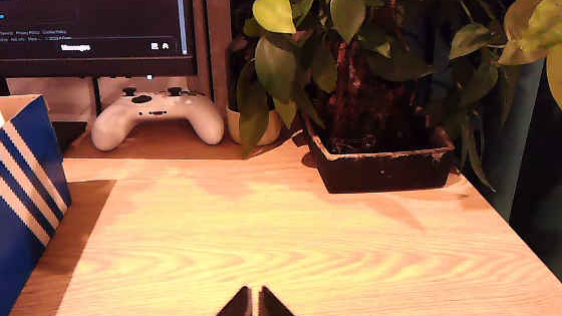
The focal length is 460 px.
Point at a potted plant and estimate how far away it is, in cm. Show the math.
Pixel: (344, 56)
Opposite edges: (240, 76), (517, 76)
Apparent span = 517 - 240 = 277 px
Physical span: about 26.2 cm
Distance from the camera = focal length * physical span / apparent span = 460 * 26.2 / 277 = 43.5 cm
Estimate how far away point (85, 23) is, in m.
0.414
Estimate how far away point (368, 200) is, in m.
0.437
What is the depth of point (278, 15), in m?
0.384
